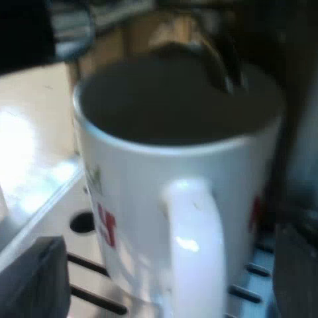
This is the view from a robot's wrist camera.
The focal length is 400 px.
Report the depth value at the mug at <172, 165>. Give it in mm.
131
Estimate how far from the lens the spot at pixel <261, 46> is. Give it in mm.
173
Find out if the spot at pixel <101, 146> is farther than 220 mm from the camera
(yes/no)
No.
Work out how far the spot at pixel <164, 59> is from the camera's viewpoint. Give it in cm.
16.3
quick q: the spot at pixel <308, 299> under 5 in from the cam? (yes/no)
Yes.
